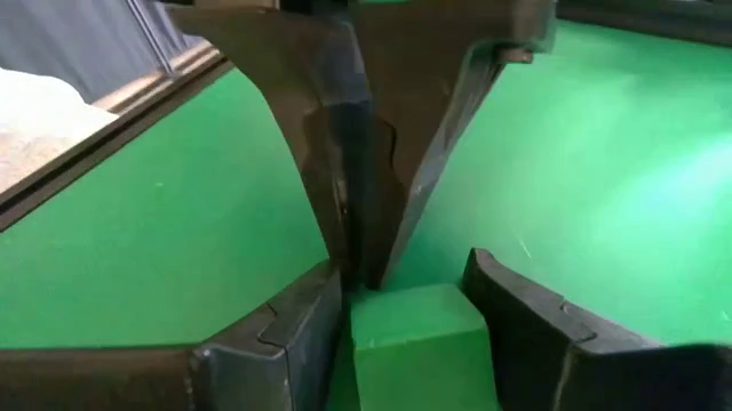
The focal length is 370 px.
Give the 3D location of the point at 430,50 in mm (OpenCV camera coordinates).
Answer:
(10, -26, 62)

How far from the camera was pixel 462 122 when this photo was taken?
77 millimetres

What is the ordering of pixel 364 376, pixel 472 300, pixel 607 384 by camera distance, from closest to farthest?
1. pixel 607 384
2. pixel 364 376
3. pixel 472 300

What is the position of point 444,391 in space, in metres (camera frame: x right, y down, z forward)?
(0.014, 0.038, 0.075)

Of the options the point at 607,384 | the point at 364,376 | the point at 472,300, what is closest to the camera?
the point at 607,384

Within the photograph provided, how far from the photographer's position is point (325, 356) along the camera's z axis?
83mm

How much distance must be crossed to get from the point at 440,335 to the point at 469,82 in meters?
0.050

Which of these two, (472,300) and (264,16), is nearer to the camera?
(264,16)

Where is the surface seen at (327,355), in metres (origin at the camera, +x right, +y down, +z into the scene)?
(-0.011, 0.035, 0.086)

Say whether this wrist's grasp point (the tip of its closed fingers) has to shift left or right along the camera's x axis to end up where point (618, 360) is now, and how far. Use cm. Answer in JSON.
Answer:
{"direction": "right", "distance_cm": 2.1}

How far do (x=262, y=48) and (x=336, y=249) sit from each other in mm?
51

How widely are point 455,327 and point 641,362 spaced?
0.036 meters

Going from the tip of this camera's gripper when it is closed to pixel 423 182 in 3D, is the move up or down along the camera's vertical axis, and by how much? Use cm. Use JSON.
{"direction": "up", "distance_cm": 2.4}

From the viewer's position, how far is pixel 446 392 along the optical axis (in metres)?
0.075

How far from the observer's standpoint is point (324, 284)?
8.3 cm

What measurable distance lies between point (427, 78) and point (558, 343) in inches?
1.97

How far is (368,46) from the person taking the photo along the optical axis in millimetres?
64

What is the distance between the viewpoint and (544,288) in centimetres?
7.9

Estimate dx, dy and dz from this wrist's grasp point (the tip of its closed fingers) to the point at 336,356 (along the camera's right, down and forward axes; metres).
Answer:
(-0.020, 0.022, -0.011)

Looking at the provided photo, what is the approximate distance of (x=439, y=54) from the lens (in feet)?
0.202

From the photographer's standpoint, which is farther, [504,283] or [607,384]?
[504,283]

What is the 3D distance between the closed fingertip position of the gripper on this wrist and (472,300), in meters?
0.021

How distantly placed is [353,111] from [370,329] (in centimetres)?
4.7

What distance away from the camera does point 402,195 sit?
83 millimetres

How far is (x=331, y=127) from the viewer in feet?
0.250

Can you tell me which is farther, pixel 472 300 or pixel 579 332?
pixel 472 300
